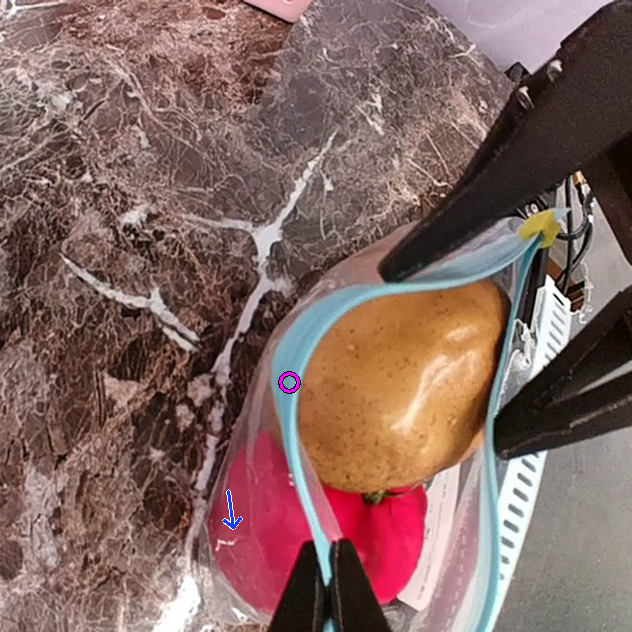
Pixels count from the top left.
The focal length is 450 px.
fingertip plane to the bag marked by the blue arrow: 3 cm
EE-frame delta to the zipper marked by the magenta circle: left 1 cm, up 3 cm, forward 3 cm
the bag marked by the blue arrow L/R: left
